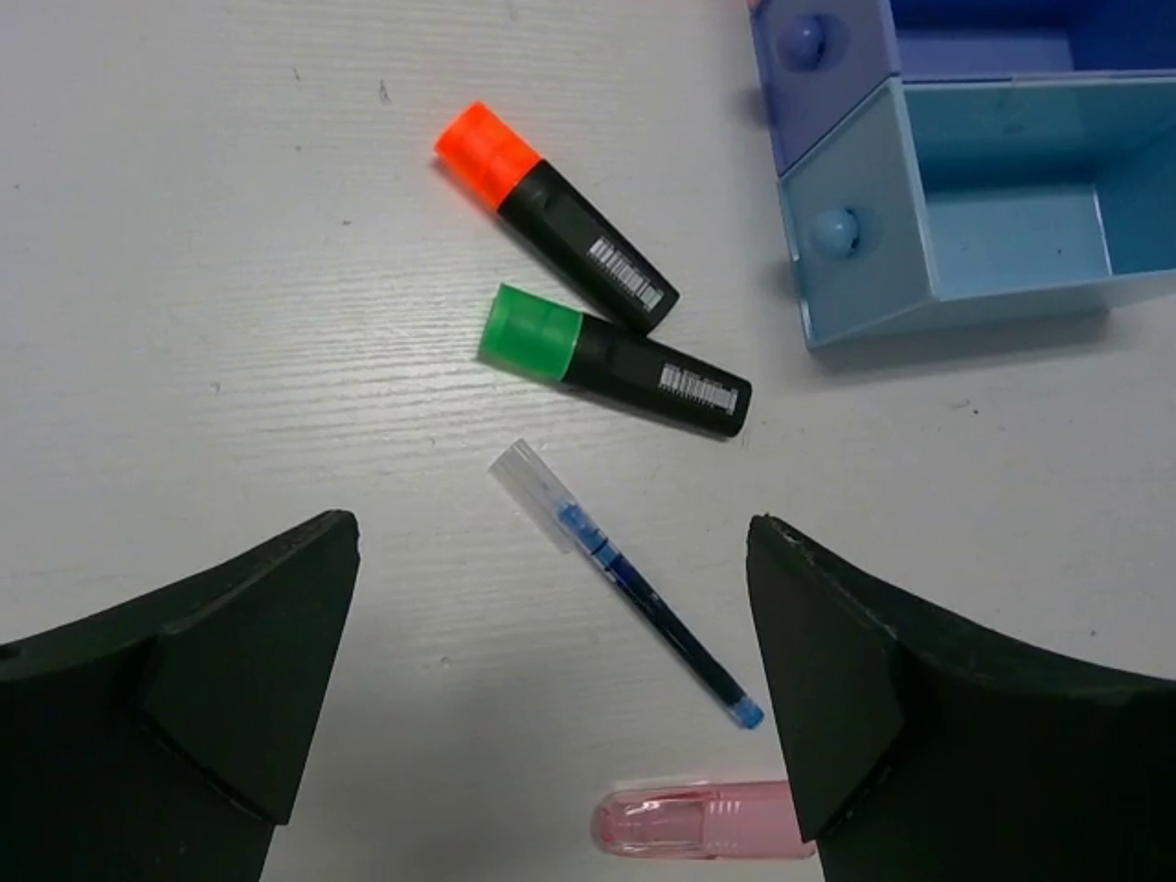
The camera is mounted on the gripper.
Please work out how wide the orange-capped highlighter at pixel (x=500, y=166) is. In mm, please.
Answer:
approx. 25 millimeters
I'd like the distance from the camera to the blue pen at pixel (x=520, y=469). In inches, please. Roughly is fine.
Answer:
approx. 11 inches
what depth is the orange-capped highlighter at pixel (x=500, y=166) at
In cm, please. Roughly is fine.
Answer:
approx. 26 centimeters
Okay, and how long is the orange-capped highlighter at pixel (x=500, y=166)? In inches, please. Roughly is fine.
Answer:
approx. 4 inches
